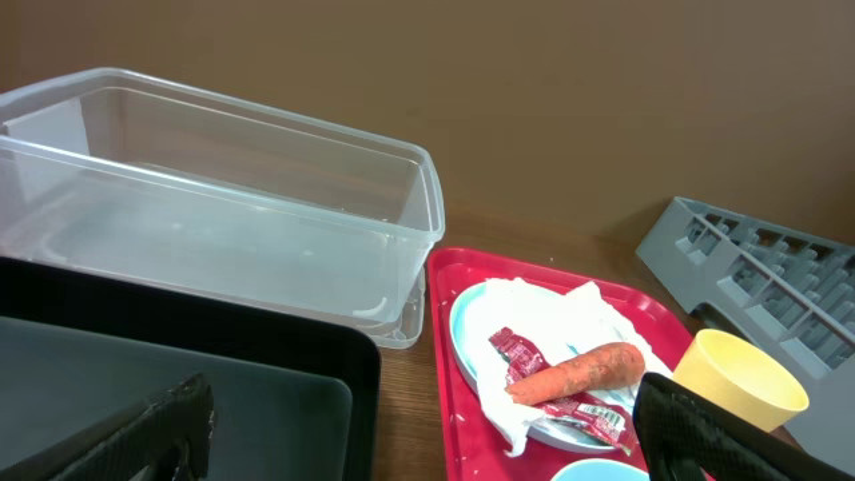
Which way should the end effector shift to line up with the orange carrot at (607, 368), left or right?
right

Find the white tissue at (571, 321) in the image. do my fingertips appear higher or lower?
lower

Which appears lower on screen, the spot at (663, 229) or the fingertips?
the fingertips

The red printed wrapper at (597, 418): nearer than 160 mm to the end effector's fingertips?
no

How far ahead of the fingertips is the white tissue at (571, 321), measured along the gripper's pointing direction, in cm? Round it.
27 cm

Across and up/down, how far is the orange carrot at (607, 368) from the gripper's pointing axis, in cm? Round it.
right by 14 cm, down by 17 cm

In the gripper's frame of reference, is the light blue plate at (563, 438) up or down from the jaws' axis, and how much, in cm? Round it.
down by 17 cm

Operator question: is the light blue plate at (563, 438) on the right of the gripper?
yes

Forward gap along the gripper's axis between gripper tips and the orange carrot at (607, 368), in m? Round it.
0.20 m

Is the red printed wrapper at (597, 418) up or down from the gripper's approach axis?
down

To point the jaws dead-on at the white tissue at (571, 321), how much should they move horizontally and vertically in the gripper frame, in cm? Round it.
right by 14 cm, down by 18 cm

